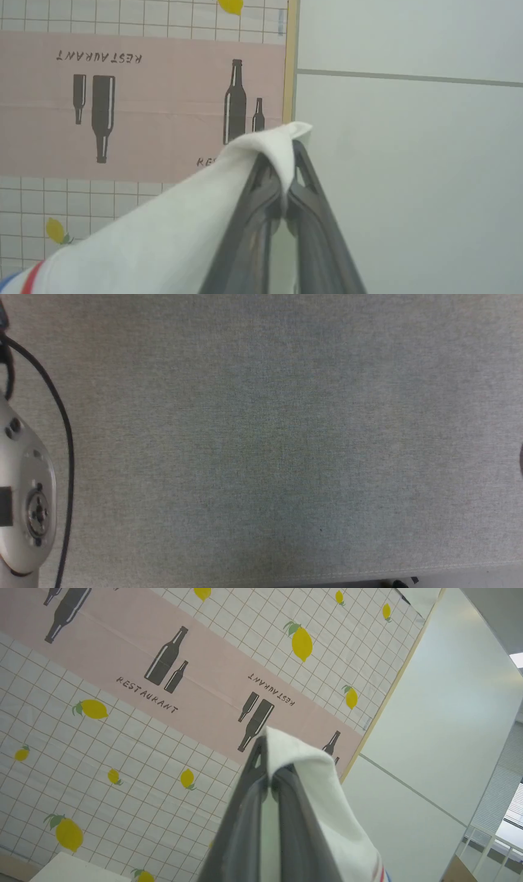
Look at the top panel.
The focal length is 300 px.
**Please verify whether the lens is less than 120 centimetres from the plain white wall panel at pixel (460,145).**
yep

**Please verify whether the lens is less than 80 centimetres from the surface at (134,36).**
yep

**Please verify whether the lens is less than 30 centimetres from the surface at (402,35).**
nope

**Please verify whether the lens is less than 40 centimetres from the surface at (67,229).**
nope

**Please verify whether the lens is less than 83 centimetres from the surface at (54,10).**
yep

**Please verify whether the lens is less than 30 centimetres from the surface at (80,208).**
nope

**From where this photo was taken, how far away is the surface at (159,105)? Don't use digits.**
sixty-two centimetres

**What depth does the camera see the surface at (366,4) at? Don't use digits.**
seventy centimetres

